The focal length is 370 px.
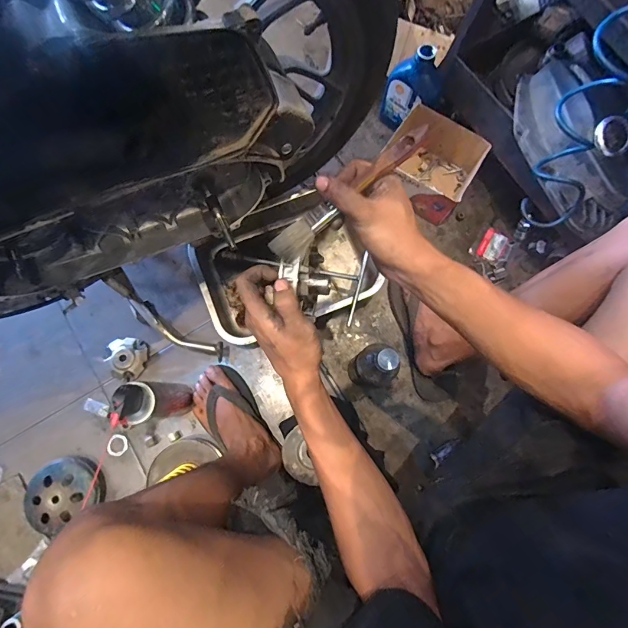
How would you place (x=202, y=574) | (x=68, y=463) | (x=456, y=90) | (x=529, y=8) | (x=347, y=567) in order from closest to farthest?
(x=202, y=574)
(x=347, y=567)
(x=68, y=463)
(x=456, y=90)
(x=529, y=8)

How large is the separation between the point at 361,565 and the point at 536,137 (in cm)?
75.2

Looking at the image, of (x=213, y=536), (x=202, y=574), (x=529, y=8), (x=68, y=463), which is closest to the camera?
(x=202, y=574)

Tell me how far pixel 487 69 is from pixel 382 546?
0.970 meters

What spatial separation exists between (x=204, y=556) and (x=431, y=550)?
253mm

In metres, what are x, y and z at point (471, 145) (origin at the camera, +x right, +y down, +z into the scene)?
(0.354, -0.379, 0.821)

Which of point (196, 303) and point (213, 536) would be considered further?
point (196, 303)

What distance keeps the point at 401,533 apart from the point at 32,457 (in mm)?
768

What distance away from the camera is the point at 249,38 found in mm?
303

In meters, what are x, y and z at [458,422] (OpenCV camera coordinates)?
(0.300, 0.226, 0.757)

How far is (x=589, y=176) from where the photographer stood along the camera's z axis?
0.619 meters

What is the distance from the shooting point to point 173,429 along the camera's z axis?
752 mm

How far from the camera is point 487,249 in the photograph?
2.775 ft

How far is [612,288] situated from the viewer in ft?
1.389

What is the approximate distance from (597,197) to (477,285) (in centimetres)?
45.6

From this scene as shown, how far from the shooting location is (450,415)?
29.89 inches

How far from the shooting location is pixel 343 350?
2.580 ft

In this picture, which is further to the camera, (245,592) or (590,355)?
(590,355)

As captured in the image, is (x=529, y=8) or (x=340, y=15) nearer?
(x=340, y=15)

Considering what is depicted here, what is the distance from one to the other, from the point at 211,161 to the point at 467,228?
640 millimetres

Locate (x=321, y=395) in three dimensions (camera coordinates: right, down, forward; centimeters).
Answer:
(0.8, 8.6, 38.8)

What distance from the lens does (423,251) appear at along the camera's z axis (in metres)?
0.354

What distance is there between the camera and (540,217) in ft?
2.502
